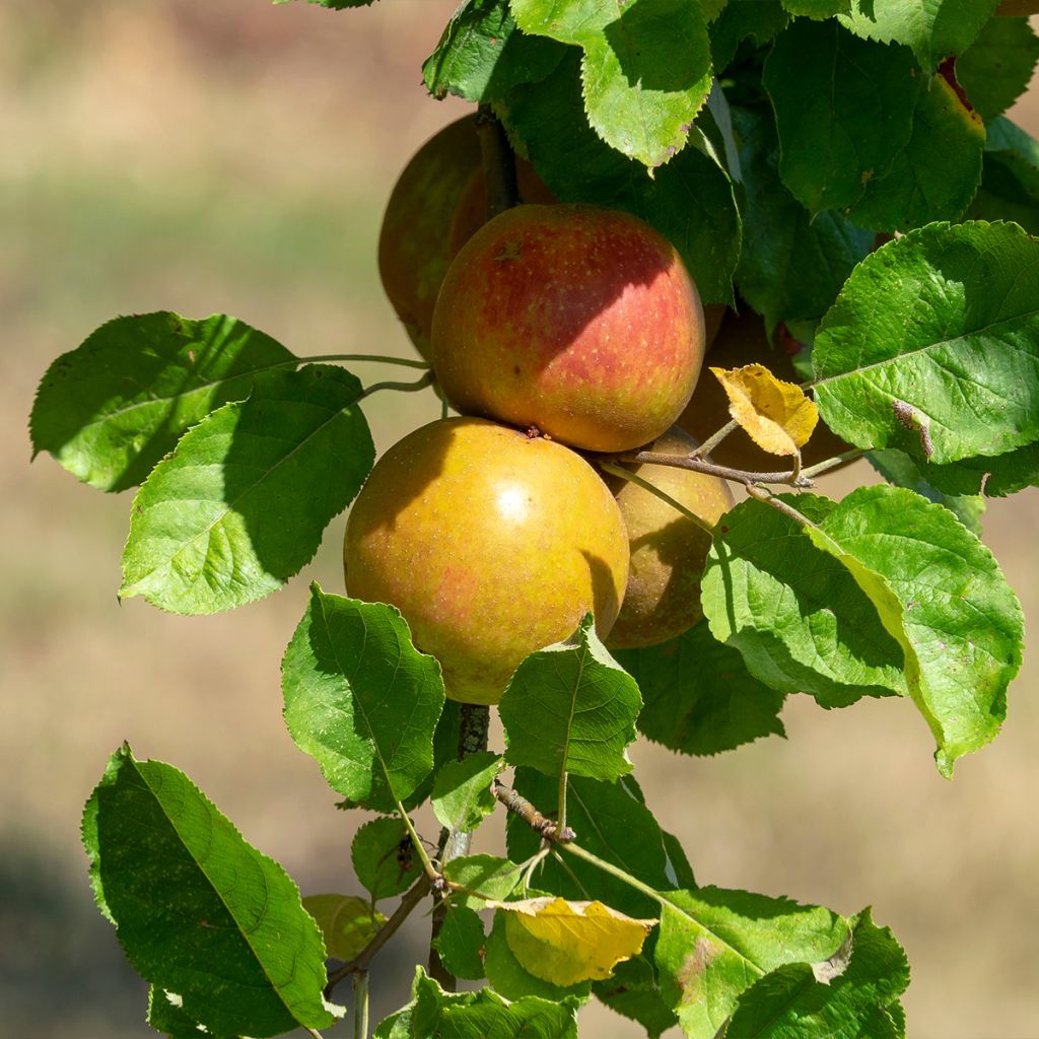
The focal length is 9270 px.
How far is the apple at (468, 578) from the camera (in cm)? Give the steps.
Edge pixels: (484, 419), (484, 706)
Real size ≈ 6.9 cm
Size in pixels = 706 − 419 = 287 px
Depth = focal length × real size ÷ size in pixels = 9270 × 6.9 ÷ 287 = 222.9 cm
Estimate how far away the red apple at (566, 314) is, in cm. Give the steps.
Edge pixels: (431, 328), (705, 328)
Real size ≈ 6.6 cm
Size in pixels = 705 − 431 = 274 px
Depth = focal length × real size ÷ size in pixels = 9270 × 6.6 ÷ 274 = 223.3 cm
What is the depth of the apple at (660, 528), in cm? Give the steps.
Edge pixels: (668, 434), (673, 639)
Real size ≈ 5.0 cm
Size in pixels = √((673 − 668)² + (639 − 434)²) = 205 px
Depth = focal length × real size ÷ size in pixels = 9270 × 5.0 ÷ 205 = 226.1 cm
